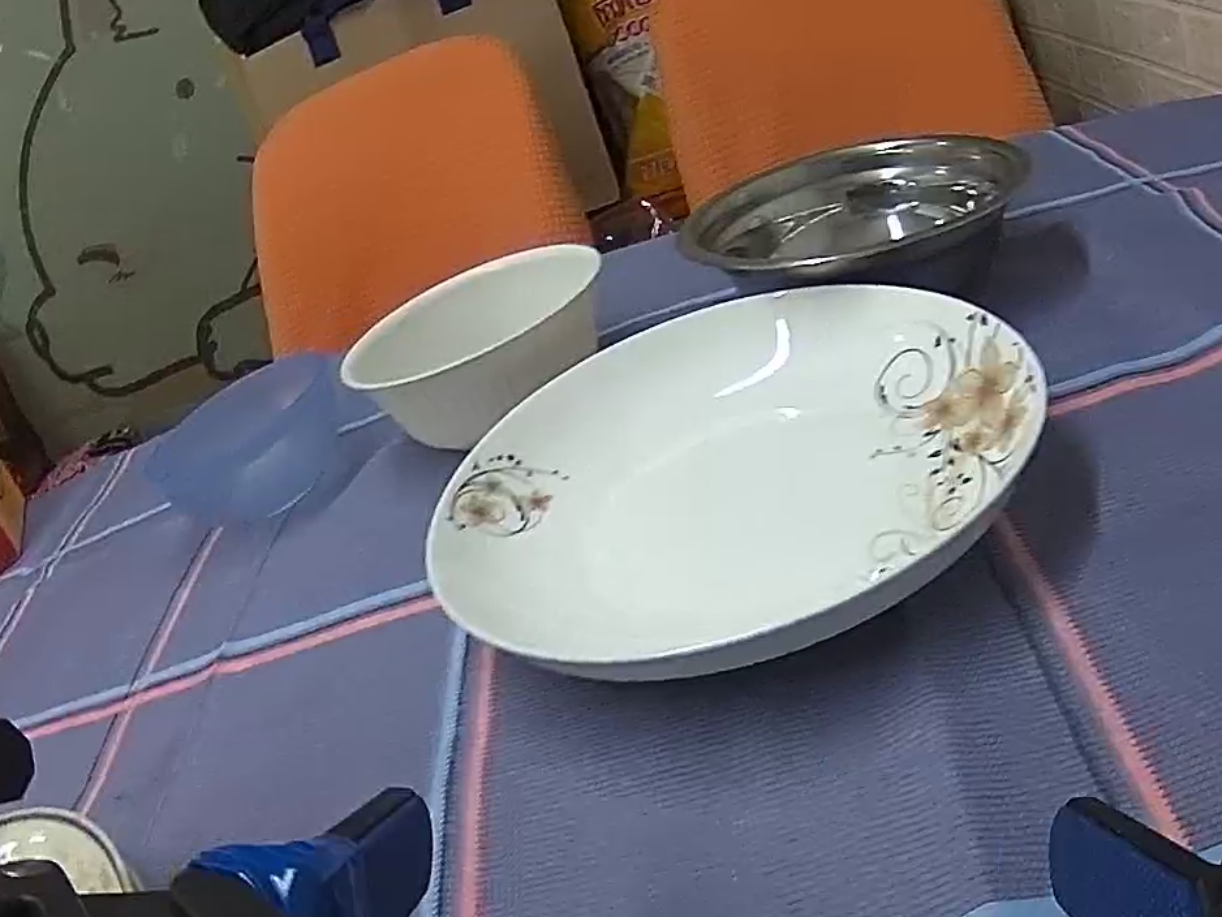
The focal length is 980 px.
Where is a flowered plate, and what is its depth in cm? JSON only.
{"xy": [741, 496], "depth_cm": 29.0}
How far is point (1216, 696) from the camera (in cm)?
18.5
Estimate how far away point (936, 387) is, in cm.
28.8
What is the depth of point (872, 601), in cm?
20.2
